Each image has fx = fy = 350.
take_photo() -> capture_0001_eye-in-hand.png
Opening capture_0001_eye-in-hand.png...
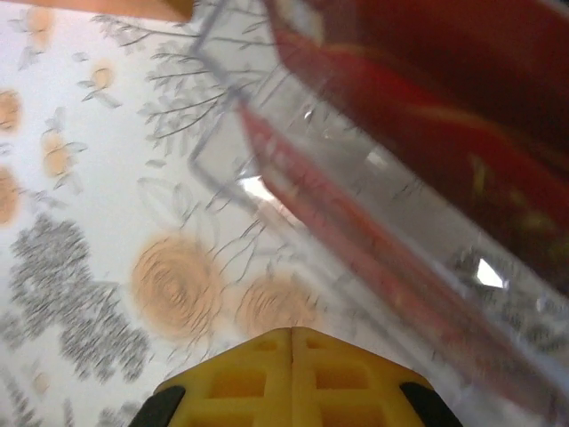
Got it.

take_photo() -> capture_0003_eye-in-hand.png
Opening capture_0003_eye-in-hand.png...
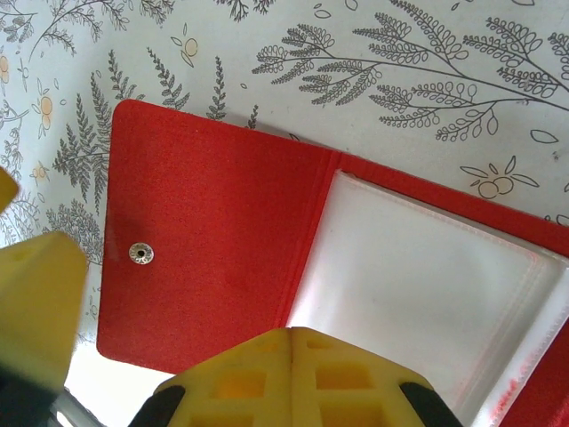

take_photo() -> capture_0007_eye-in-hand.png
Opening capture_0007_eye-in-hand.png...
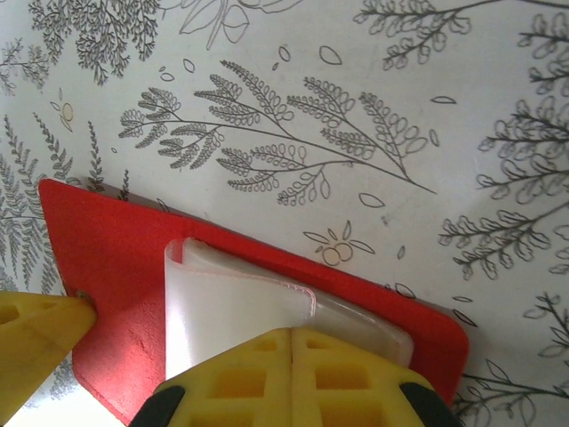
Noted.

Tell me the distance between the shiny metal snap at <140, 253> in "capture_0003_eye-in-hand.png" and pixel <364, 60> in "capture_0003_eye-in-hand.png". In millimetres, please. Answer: 114 millimetres
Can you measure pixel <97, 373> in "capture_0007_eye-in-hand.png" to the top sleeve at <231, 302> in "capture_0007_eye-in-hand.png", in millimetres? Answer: 109 millimetres
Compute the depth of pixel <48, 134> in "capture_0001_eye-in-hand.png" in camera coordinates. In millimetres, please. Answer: 149 millimetres
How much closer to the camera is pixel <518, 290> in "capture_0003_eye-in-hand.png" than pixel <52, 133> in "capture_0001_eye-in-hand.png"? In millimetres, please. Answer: 50 millimetres
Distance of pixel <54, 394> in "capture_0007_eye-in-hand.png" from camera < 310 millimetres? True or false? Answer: true
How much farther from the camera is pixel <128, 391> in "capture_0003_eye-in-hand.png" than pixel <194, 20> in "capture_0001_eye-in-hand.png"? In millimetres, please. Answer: 88 millimetres
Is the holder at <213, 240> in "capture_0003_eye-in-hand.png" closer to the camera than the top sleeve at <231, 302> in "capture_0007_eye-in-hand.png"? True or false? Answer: false
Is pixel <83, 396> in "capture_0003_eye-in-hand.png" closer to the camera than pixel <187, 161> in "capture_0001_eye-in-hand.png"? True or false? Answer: false
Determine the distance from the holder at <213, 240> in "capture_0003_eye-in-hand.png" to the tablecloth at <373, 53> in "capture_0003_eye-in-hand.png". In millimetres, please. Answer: 88 millimetres
